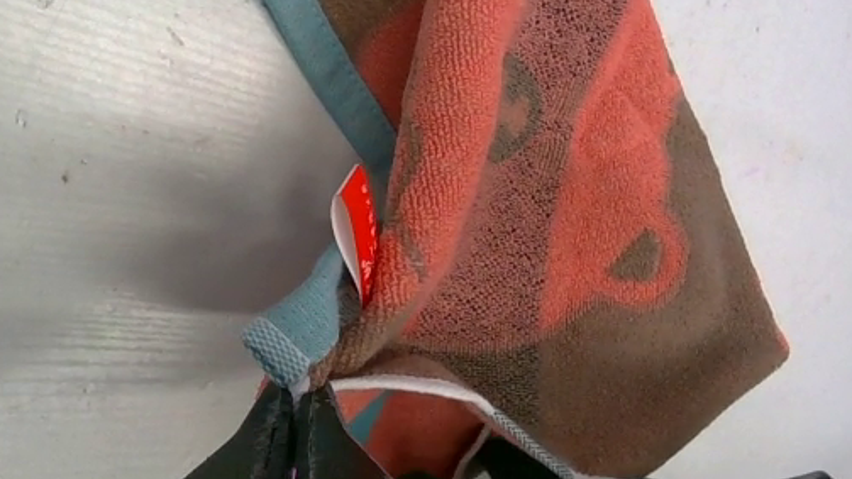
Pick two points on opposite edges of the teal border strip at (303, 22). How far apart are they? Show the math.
Real size ~ 1.4 cm
Opposite edges: (281, 35), (323, 12)
Apparent size = sqrt((323 - 281)**2 + (35 - 12)**2) = 48 px
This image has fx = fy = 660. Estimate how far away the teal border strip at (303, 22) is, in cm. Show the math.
Depth = focal length * real size / apparent size = 660 * 1.4 / 48 = 19.2 cm
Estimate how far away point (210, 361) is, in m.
0.211
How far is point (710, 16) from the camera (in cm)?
29.4
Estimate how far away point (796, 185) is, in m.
0.369
